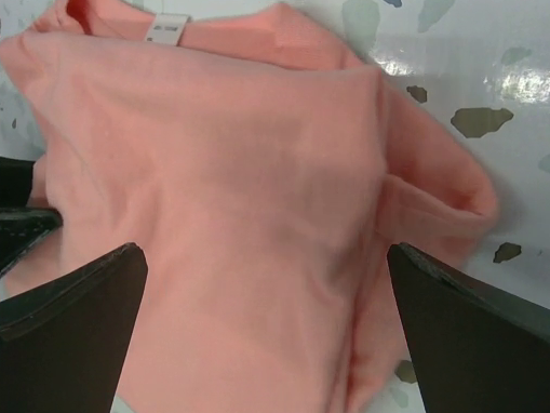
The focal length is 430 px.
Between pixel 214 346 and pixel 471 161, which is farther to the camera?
pixel 214 346

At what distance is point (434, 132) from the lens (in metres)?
0.153

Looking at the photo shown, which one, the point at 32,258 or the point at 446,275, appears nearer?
the point at 446,275

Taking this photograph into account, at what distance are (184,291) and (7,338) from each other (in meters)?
0.161

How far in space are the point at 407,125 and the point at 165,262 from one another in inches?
5.81

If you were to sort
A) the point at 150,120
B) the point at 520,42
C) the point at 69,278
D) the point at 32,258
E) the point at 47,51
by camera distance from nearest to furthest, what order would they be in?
the point at 69,278
the point at 520,42
the point at 150,120
the point at 47,51
the point at 32,258

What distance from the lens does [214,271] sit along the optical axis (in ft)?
0.699

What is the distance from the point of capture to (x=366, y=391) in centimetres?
18.5

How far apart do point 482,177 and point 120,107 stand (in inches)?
7.03

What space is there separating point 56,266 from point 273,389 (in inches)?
7.73

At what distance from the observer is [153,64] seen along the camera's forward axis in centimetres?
20.6

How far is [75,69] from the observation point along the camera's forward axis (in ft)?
0.772

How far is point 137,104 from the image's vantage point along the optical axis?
21.7cm

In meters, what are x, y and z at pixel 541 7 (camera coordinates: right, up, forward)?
(0.083, 0.062, 0.131)

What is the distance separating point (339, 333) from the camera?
0.175m

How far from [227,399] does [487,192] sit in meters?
0.161

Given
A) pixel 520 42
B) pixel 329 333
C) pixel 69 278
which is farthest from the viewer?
pixel 329 333

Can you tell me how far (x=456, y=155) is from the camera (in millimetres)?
150

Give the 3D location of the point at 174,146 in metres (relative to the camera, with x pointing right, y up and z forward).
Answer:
(-0.050, 0.030, 0.211)

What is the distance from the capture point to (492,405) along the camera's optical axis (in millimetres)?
82

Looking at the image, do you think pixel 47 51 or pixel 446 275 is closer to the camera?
pixel 446 275

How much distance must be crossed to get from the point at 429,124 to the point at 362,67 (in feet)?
0.105

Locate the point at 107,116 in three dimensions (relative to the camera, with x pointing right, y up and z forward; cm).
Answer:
(-9.3, 5.0, 23.3)
